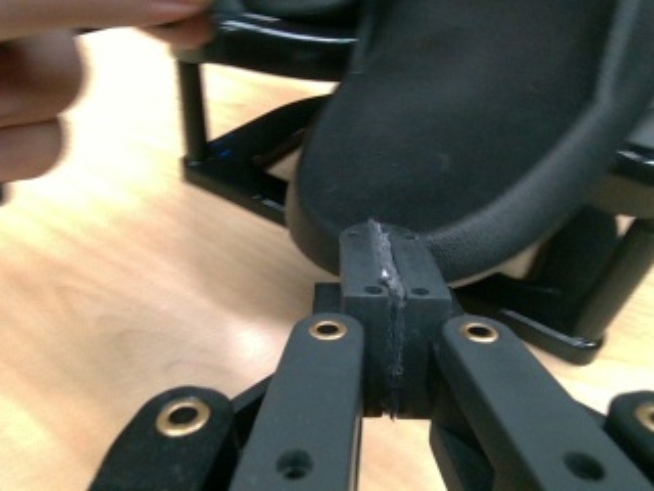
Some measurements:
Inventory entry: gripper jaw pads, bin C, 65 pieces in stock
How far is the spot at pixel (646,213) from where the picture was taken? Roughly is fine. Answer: 154 millimetres or so.
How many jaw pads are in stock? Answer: There are 65 pieces in stock.
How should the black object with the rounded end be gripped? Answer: Grip it gently by its rounded edge so its surface isn't scuffed.
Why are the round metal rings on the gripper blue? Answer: They aren't blue; the rings are gold-coloured.
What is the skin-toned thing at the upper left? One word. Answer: Hand
